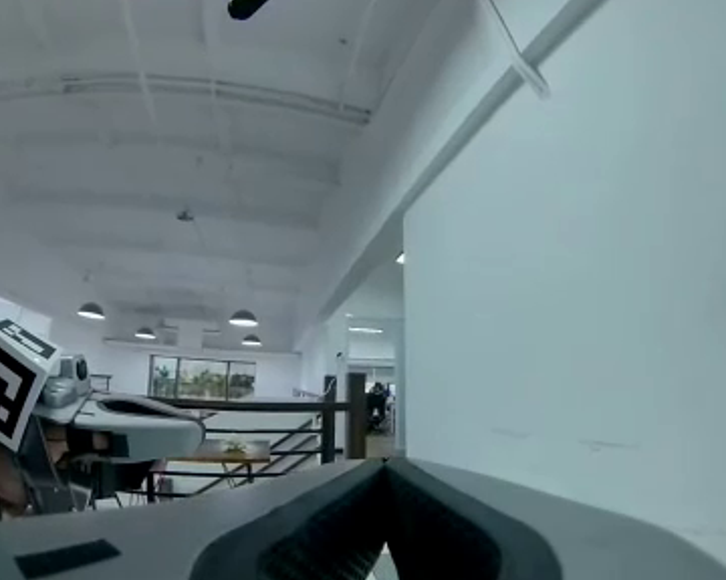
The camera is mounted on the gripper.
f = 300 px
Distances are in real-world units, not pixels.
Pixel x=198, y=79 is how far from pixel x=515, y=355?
2.77 metres.
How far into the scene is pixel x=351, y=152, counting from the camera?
2.87 metres.
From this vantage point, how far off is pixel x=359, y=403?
2.37 metres.
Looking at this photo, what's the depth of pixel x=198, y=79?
1.98 metres.
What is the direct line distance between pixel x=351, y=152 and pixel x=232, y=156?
1.30 metres.
